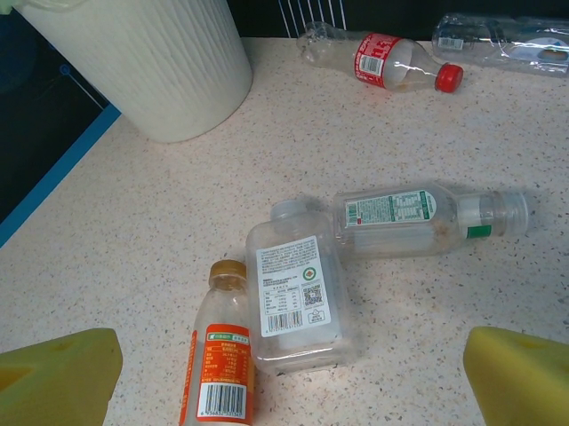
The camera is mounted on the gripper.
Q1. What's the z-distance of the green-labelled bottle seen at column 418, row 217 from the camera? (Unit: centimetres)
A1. about 29.4 centimetres

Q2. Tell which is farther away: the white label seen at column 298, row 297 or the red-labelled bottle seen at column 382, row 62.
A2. the red-labelled bottle

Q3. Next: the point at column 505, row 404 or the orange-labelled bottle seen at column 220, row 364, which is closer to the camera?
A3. the point at column 505, row 404

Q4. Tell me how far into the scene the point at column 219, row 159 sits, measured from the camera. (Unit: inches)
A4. about 19.7 inches

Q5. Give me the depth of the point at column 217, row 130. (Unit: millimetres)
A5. about 539 millimetres

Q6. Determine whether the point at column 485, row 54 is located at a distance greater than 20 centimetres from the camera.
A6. yep

